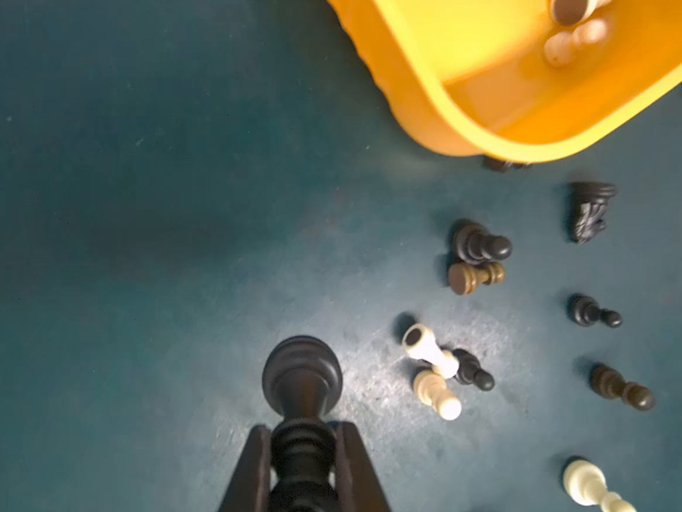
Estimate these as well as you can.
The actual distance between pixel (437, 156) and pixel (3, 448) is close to twenty-five centimetres.
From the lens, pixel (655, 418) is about twenty-five centimetres away.
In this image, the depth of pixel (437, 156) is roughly twenty-one centimetres.
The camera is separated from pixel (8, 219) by seventeen centimetres.
